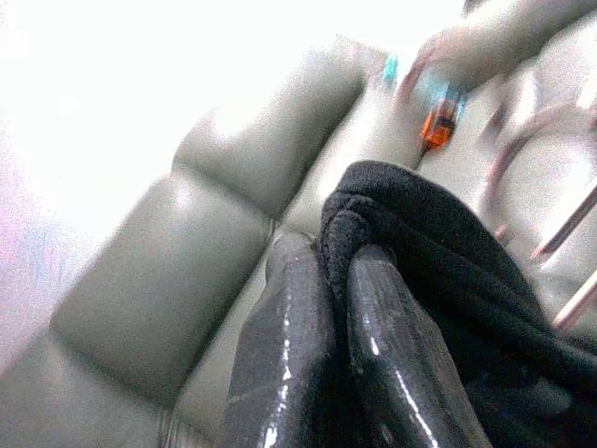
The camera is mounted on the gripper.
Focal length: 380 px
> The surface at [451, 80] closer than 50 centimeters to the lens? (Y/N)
N.
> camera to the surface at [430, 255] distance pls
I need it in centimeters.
9.4 centimeters.
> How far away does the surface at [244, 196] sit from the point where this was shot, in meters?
0.975 meters.
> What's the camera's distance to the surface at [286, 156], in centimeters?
99.2 centimeters.
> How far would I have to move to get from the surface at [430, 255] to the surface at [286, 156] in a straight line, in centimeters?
92.0 centimeters.
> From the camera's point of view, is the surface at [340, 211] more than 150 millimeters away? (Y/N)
N.
